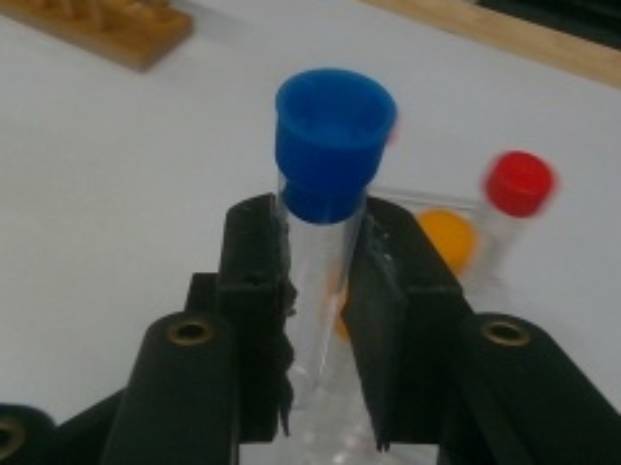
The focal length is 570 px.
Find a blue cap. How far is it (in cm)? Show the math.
Location: (339, 110)
Edge pixels: (276, 145), (383, 145)
Apparent span = 383 − 276 = 107 px
Actual span ≈ 1.2 cm
Depth = focal length × actual span ÷ apparent span = 570 × 1.2 ÷ 107 = 6.4 cm
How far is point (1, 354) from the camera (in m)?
0.266
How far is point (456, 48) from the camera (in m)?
0.456
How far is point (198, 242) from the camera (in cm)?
31.5
